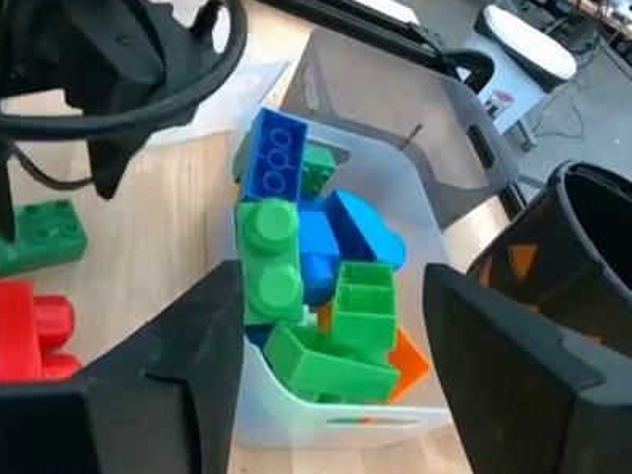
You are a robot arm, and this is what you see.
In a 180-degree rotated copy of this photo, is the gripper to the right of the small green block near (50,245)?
no

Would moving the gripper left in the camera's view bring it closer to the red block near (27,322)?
yes

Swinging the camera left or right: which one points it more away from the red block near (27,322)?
right

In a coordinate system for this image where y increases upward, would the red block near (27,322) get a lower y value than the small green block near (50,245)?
yes

